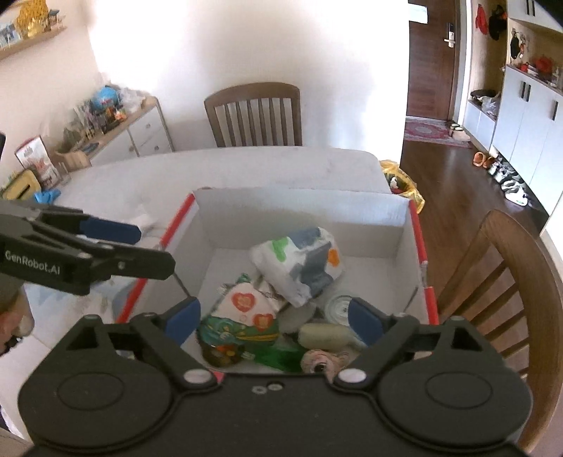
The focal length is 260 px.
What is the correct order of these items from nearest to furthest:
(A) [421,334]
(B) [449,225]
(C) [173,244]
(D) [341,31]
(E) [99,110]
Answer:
(A) [421,334], (C) [173,244], (D) [341,31], (E) [99,110], (B) [449,225]

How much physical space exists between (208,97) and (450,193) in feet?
5.465

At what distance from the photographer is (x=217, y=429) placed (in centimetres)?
4.0

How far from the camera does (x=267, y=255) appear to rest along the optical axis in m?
0.270

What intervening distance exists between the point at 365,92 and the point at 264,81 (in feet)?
1.575

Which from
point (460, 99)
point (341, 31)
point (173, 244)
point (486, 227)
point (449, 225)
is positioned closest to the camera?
point (173, 244)

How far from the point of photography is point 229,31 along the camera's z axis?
0.895 meters

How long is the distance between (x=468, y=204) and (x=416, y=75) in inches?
63.37

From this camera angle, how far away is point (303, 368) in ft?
0.757

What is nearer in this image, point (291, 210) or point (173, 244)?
point (173, 244)

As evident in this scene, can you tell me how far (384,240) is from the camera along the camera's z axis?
32.3 centimetres

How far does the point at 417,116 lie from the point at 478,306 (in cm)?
236.0

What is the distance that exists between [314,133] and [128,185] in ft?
3.142

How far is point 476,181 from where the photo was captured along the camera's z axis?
160.7 cm

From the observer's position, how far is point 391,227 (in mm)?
305

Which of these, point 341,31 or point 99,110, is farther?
point 99,110

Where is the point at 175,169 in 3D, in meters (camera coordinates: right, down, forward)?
(-0.254, -0.179, 0.613)

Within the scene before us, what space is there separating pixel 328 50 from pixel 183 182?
2.983 ft

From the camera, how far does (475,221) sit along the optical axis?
1339 mm

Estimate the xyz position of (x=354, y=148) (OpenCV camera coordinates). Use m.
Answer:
(0.410, -0.479, 1.275)

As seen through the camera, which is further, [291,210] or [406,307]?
[291,210]

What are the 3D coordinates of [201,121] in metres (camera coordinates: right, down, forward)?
(-0.398, -0.637, 1.266)

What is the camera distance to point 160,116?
1.233m
